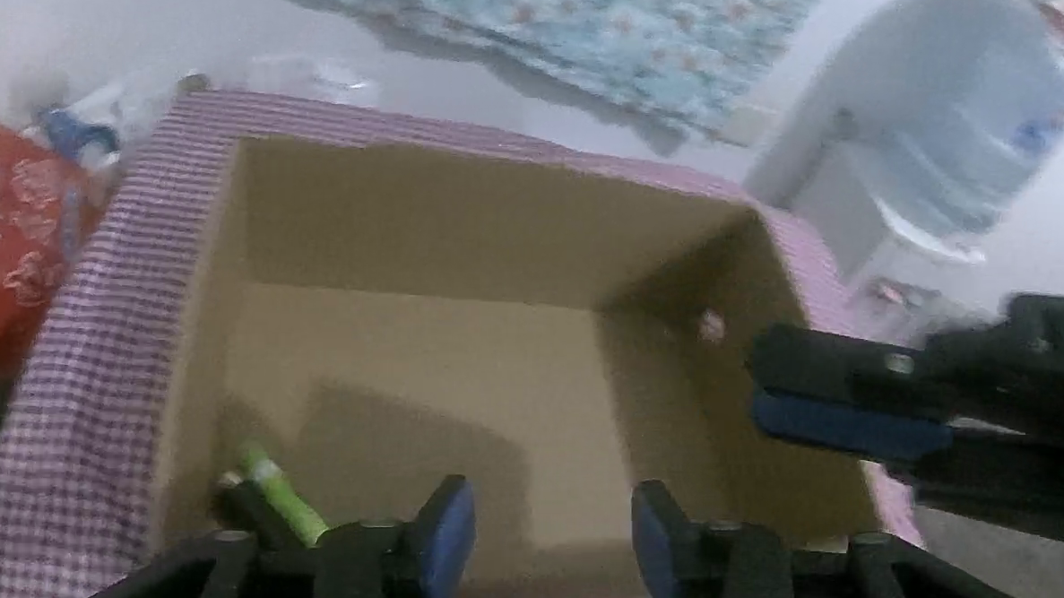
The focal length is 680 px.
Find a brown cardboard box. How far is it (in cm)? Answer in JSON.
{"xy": [400, 318], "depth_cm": 39.8}
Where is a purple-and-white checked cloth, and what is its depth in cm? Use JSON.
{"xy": [61, 529], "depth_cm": 25.7}
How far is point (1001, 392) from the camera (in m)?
0.11
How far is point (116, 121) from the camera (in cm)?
83.3
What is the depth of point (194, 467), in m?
0.24
